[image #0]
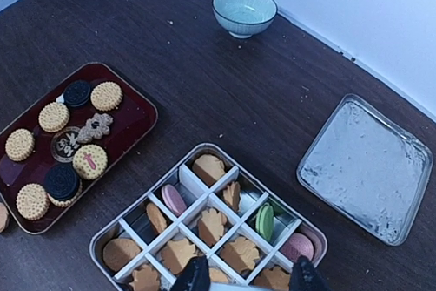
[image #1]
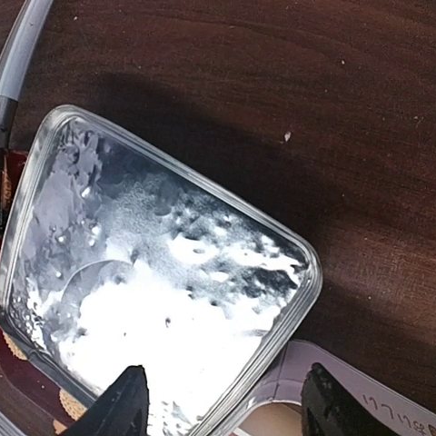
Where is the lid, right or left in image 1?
Left.
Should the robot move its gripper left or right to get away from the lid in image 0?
Left.
